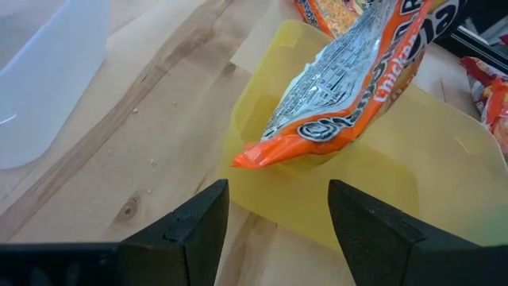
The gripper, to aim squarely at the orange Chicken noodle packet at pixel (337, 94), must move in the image up.
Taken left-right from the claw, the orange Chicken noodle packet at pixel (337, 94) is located 1 inch to the right.
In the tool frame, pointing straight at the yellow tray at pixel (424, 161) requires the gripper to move down.
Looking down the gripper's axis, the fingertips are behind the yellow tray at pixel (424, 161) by 6 inches.
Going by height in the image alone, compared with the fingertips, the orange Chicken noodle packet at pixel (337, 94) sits higher.
